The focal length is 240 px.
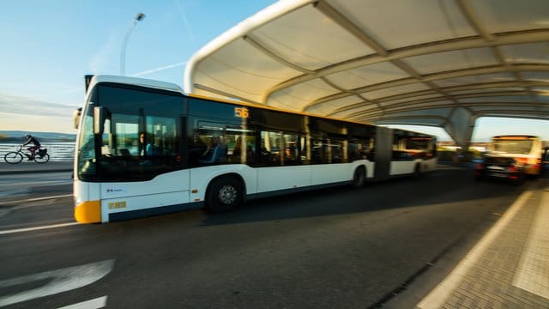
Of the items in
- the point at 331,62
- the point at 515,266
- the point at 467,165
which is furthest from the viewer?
the point at 467,165

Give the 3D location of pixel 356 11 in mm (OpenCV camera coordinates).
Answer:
(3580, -6241, 10375)

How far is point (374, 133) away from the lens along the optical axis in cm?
1125

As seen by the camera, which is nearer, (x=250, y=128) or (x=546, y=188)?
(x=250, y=128)

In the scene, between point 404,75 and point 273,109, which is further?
point 404,75

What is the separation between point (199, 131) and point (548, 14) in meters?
13.9

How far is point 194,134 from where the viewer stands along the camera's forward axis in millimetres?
5660

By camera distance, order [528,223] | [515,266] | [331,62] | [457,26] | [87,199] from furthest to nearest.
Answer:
[331,62] → [457,26] → [528,223] → [87,199] → [515,266]

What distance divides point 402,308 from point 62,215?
23.6 ft

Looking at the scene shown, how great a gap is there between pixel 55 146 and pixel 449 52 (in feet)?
91.9

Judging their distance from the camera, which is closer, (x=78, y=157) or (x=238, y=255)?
(x=238, y=255)

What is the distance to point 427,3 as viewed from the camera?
9445 millimetres

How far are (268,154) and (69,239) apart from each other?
15.4ft

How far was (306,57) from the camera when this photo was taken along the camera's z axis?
51.3ft

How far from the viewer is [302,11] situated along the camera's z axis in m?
10.4

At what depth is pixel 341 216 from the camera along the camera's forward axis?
19.4 ft

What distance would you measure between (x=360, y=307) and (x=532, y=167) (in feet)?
62.1

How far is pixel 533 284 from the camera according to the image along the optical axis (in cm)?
299

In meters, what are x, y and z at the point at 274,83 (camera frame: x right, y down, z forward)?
(0.04, -6.60, 22.12)

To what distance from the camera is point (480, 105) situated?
1188 inches

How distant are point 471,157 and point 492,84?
83.1 feet

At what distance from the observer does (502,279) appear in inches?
121

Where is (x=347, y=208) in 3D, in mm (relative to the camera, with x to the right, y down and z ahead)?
(2098, 1534, 6793)
